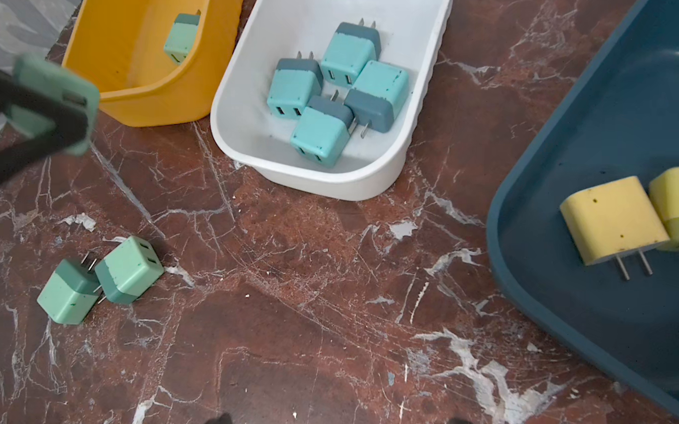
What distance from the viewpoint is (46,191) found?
1.282 ft

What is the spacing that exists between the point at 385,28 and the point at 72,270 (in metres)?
0.369

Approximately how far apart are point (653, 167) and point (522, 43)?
13.9 centimetres

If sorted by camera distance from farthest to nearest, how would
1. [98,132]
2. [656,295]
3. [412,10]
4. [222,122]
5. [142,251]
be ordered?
[98,132], [412,10], [142,251], [222,122], [656,295]

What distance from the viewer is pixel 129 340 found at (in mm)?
298

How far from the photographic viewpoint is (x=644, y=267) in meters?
0.221

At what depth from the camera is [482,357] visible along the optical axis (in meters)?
0.228

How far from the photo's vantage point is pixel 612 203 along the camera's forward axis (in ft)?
0.708

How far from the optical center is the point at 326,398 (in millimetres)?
242

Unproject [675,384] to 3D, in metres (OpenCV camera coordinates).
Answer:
(0.200, 0.096, 0.195)

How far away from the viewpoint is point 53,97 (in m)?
0.186

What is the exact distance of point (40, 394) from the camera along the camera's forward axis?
0.301 meters

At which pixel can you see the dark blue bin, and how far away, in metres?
[536,304], 0.175 metres

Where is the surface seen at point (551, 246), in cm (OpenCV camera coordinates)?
(15.0, 2.4, 23.9)

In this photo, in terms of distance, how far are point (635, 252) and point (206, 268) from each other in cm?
32.4

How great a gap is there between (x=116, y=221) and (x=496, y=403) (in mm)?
380

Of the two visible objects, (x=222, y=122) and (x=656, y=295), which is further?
(x=222, y=122)

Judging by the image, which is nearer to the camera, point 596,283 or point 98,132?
point 596,283
